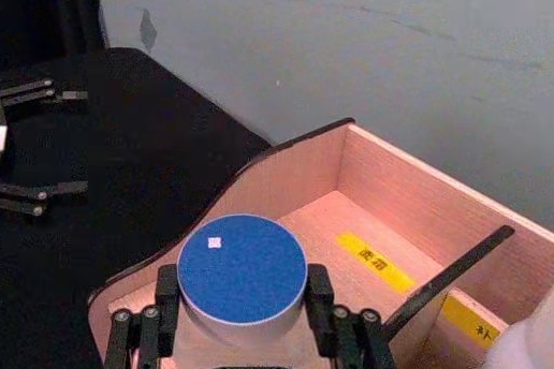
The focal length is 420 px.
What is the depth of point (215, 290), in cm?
14.4
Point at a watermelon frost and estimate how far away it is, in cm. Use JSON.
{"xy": [242, 271], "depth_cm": 14.8}
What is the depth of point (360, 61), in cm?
35.9
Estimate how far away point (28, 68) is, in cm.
71.8
